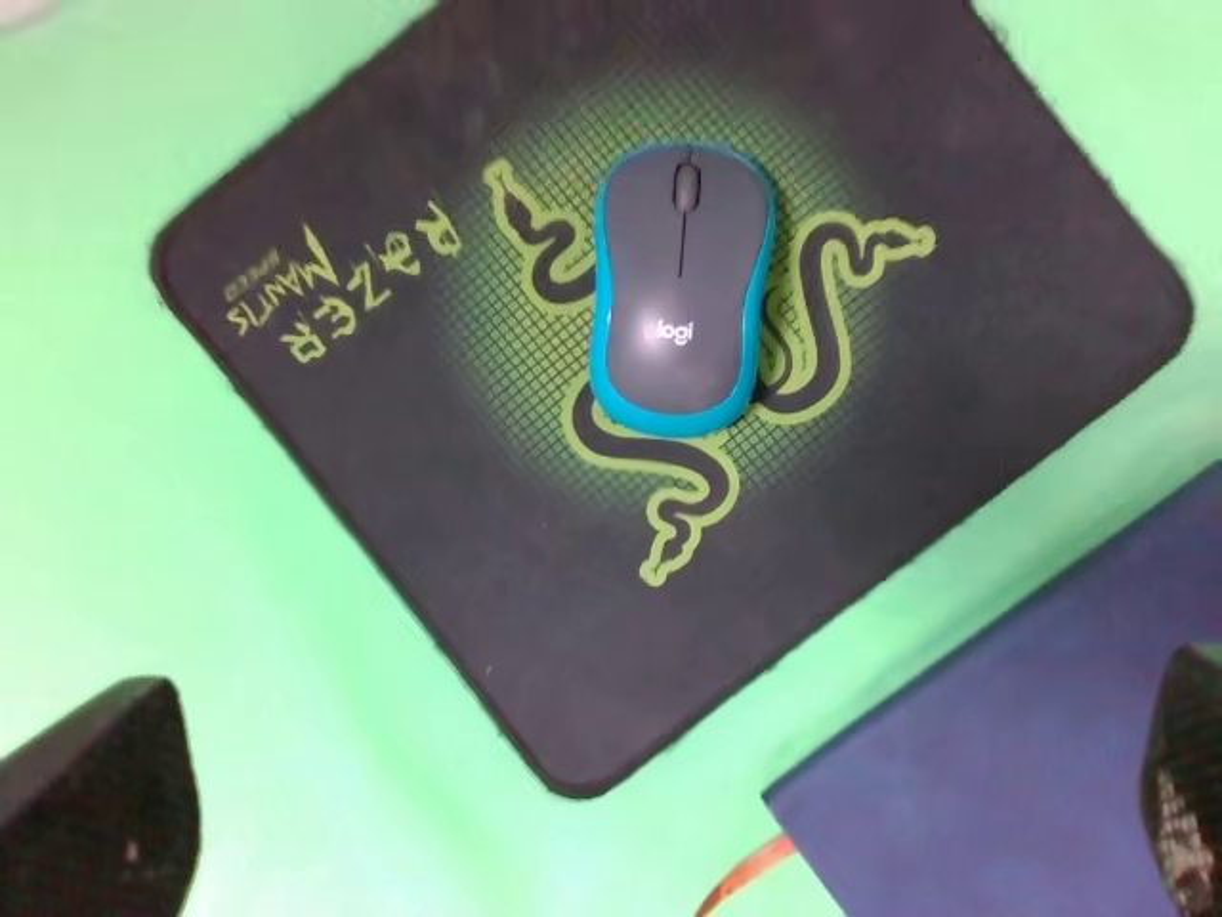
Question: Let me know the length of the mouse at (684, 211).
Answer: Tip to tip, the mouse at (684, 211) measures about 9.5 centimetres.

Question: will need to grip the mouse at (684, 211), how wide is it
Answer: The width across the mouse at (684, 211) works out to 5.4 centimetres.

